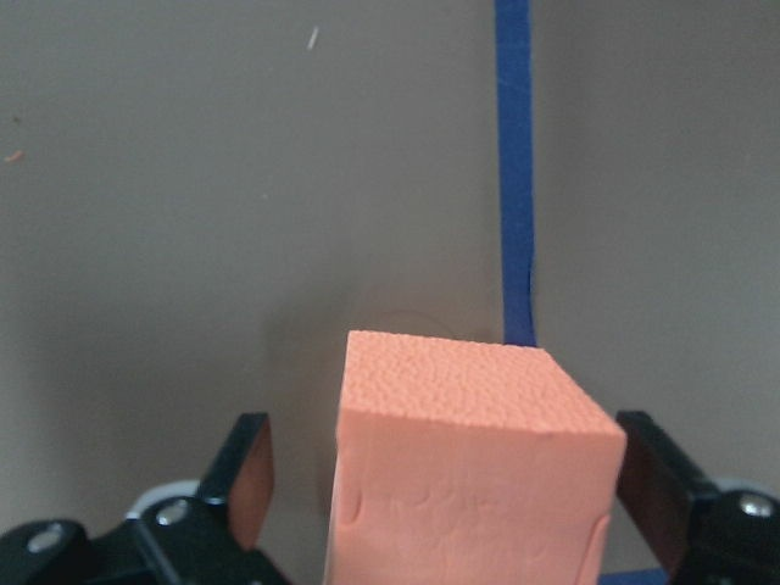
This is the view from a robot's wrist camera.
How far is it from the fingertips to the orange block located at (x=478, y=466) (centimeters)? Roughly is fine. Tell me briefly. The separation between the fingertips and the orange block located at (x=478, y=466) measures 5 cm.
